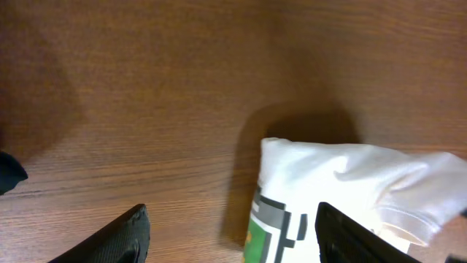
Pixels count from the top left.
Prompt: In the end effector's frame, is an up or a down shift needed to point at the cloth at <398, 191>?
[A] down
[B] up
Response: A

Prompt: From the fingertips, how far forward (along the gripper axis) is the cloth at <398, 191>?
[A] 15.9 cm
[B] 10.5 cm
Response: B

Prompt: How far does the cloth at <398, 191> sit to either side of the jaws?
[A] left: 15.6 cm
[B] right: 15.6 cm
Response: B

